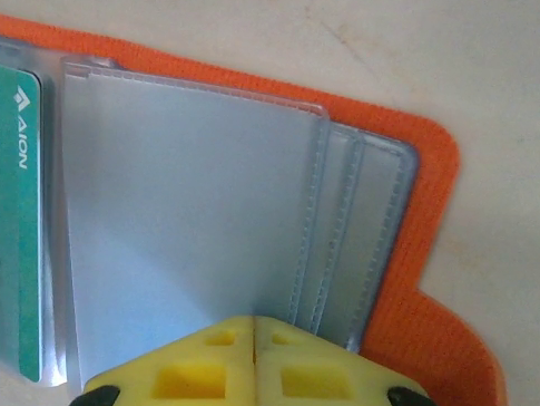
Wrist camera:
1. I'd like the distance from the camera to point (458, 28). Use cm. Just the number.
6.7
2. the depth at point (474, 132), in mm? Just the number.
70
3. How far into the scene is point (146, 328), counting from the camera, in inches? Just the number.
4.2
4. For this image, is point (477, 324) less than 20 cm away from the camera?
yes
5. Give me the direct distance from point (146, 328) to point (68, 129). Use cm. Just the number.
5.1
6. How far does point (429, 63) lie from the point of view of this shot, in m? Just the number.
0.070
